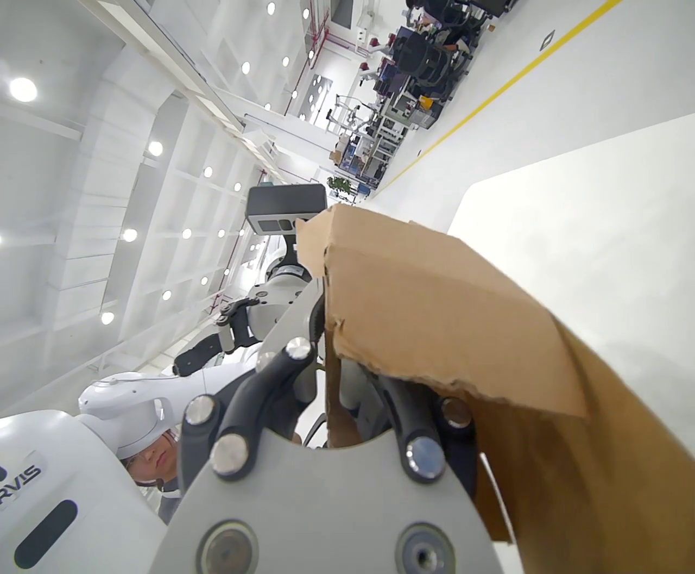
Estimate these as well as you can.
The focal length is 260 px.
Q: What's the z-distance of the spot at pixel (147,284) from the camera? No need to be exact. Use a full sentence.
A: The range from the camera to the spot at pixel (147,284) is 476 cm.
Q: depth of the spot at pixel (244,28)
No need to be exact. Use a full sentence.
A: The image puts the spot at pixel (244,28) at a depth of 430 cm.
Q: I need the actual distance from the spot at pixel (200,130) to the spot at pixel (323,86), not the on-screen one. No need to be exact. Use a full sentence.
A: The real-world distance between the spot at pixel (200,130) and the spot at pixel (323,86) is approximately 327 cm.
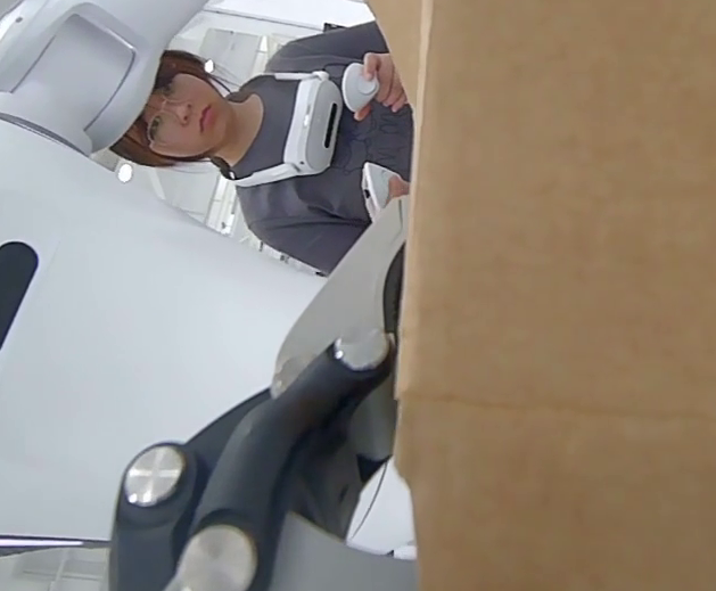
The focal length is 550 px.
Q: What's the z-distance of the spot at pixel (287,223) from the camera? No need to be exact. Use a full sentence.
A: The range from the camera to the spot at pixel (287,223) is 92 cm.
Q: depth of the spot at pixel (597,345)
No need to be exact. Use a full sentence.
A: The image puts the spot at pixel (597,345) at a depth of 6 cm.
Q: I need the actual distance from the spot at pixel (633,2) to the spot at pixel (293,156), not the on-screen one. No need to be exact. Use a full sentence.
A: The real-world distance between the spot at pixel (633,2) and the spot at pixel (293,156) is approximately 80 cm.
